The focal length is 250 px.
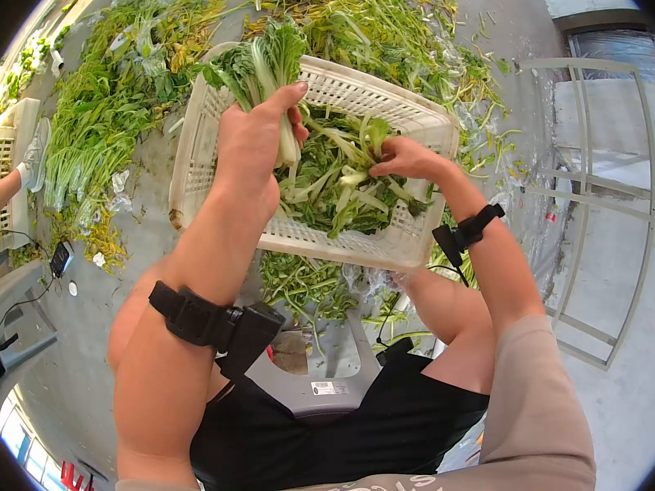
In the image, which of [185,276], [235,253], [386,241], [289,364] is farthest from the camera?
[289,364]

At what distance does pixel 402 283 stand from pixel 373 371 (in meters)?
0.25

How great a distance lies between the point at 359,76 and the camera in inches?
14.93

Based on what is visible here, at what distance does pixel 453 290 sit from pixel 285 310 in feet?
1.74

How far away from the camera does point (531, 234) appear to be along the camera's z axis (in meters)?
1.04

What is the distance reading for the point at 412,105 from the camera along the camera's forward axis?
43.3cm

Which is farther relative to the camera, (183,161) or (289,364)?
(289,364)

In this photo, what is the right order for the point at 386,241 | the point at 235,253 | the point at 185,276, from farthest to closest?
the point at 386,241
the point at 235,253
the point at 185,276

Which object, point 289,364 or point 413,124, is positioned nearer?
point 413,124

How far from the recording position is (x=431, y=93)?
2.408 feet

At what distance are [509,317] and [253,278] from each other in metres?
0.67

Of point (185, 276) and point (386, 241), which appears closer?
point (185, 276)

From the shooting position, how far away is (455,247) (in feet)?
1.14

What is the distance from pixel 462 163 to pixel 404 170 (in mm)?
594

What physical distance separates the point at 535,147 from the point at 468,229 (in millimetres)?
1179

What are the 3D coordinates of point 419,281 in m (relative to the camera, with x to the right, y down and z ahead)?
(0.220, 0.087, 0.572)

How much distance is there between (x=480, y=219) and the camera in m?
0.30

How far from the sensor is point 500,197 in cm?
89.0

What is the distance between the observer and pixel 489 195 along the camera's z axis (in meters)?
0.89

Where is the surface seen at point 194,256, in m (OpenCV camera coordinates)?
(-0.093, 0.007, 0.158)

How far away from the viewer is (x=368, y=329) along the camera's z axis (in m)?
0.92

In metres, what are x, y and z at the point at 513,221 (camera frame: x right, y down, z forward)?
(0.896, -0.116, 0.971)

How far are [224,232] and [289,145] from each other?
0.338 ft
